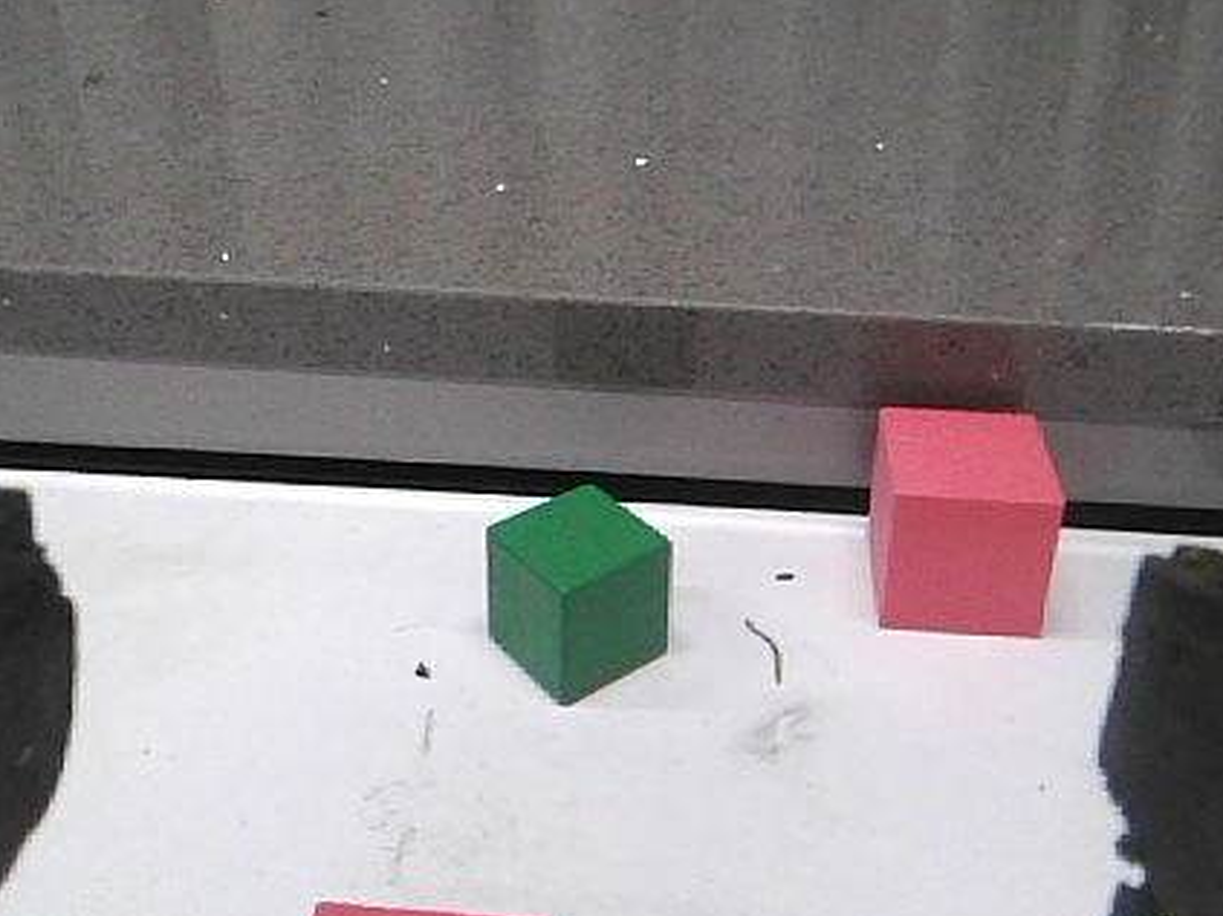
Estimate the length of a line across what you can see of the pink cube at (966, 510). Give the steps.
True span ~ 8.0 cm
Opposite edges: (959, 632), (972, 415)
Apparent span = sqrt((972 - 959)**2 + (632 - 415)**2) = 217 px
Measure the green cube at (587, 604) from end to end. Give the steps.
True span ~ 6.5 cm
Opposite edges: (538, 506), (622, 674)
Apparent span = sqrt((622 - 538)**2 + (674 - 506)**2) = 188 px
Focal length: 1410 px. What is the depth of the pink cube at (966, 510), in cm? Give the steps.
Distance = focal length * true span / apparent span = 1410 * 8.0 / 217 = 52.0 cm
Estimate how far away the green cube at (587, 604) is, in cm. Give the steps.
Distance = focal length * true span / apparent span = 1410 * 6.5 / 188 = 48.8 cm
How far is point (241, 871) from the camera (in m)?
0.425
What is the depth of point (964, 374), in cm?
55.8
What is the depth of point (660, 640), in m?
0.507
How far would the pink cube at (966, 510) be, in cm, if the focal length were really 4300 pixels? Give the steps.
Distance = focal length * true span / apparent span = 4300 * 8.0 / 217 = 158.5 cm
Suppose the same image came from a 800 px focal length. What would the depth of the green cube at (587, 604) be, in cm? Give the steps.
Distance = focal length * true span / apparent span = 800 * 6.5 / 188 = 27.7 cm
